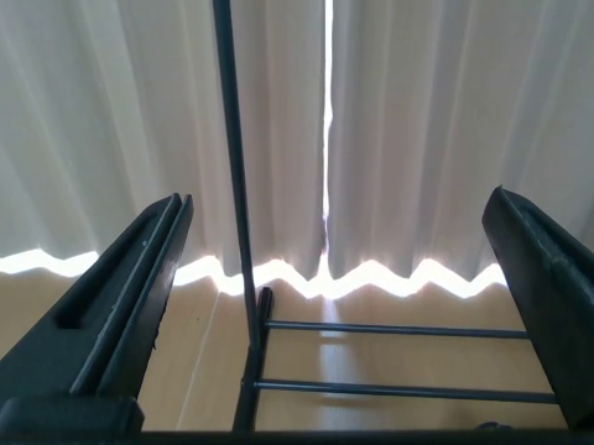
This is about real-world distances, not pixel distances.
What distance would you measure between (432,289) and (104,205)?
2.864ft

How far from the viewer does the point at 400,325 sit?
97.0 centimetres

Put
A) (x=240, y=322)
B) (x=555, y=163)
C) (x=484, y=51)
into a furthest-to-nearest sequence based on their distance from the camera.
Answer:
(x=240, y=322) → (x=555, y=163) → (x=484, y=51)

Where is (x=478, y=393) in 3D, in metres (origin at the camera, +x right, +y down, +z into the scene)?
(0.371, 0.352, 0.814)

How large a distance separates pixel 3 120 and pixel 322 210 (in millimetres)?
741

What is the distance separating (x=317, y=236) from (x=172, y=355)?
0.434 meters

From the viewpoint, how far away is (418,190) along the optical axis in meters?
0.898

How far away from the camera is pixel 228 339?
3.095 feet

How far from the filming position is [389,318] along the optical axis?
98.8 centimetres

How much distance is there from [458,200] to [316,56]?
0.457 m

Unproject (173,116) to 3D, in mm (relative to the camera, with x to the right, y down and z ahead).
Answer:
(-266, -228, 868)

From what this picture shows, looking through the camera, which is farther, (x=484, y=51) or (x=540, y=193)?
(x=540, y=193)

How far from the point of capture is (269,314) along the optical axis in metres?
0.989

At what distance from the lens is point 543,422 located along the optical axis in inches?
30.13

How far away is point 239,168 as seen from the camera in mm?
628

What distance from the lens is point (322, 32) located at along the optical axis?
72.8 centimetres

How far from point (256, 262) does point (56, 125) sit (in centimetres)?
56.6

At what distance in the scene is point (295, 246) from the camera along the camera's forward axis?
104.5 centimetres

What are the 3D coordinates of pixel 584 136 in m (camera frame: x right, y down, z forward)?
(0.587, -0.176, 0.802)

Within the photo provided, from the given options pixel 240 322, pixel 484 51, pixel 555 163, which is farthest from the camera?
pixel 240 322

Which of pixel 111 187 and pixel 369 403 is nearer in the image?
pixel 369 403

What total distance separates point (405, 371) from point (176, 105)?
2.472ft

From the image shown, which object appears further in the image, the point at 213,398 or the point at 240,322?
the point at 240,322
